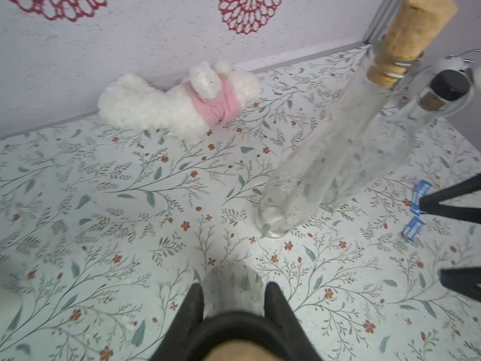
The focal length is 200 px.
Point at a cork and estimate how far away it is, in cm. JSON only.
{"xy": [422, 18], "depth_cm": 9.1}
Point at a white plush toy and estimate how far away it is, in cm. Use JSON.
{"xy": [212, 97], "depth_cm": 36.1}
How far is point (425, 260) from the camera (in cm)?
37.4
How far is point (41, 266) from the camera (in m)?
0.336
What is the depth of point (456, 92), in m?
0.185
